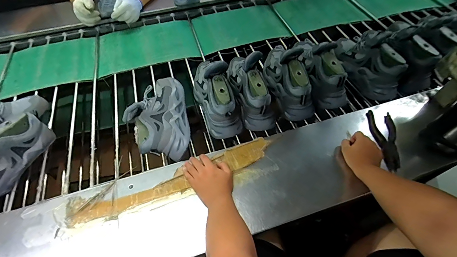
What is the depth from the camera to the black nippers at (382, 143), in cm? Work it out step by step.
Opposite edges: (368, 109), (397, 170)
Actual size parallel to the image plane ≈ 19.3 cm
Apparent size = √((397 - 368)² + (170 - 109)²) = 68 px
Focal length ≈ 230 px
Depth = focal length · actual size / apparent size = 230 · 19.3 / 68 = 65.3 cm
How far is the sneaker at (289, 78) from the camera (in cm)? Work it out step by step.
Opposite edges: (279, 45), (295, 121)
Actual size parallel to the image plane ≈ 25.7 cm
Apparent size = √((295 - 279)² + (121 - 45)²) = 78 px
Depth = focal length · actual size / apparent size = 230 · 25.7 / 78 = 75.8 cm
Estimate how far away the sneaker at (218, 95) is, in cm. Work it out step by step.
Opposite edges: (206, 60), (227, 138)
Actual size parallel to the image plane ≈ 25.1 cm
Apparent size = √((227 - 206)² + (138 - 60)²) = 81 px
Depth = focal length · actual size / apparent size = 230 · 25.1 / 81 = 71.3 cm
